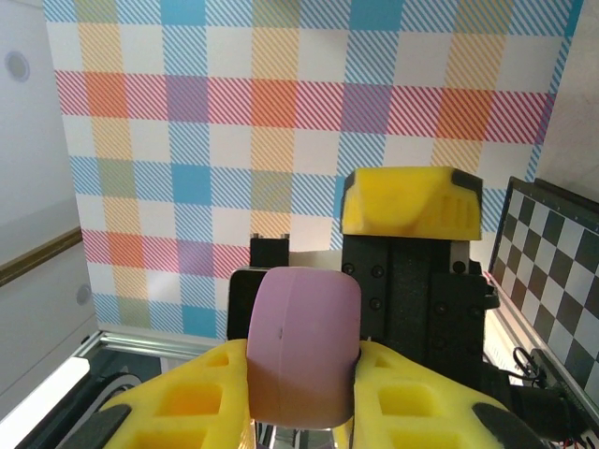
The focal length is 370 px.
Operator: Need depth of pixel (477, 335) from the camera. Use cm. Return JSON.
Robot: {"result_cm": 16.5}
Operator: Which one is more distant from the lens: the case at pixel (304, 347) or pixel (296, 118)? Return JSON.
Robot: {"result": "pixel (296, 118)"}
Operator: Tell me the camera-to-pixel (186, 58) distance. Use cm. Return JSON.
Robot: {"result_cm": 70.0}
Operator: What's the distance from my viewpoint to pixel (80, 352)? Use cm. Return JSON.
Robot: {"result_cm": 87.2}
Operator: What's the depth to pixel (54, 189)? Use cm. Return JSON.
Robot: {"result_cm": 212.5}
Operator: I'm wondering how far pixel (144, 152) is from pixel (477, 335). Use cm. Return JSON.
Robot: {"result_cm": 76.3}
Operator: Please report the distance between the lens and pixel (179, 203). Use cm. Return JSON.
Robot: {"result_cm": 80.7}
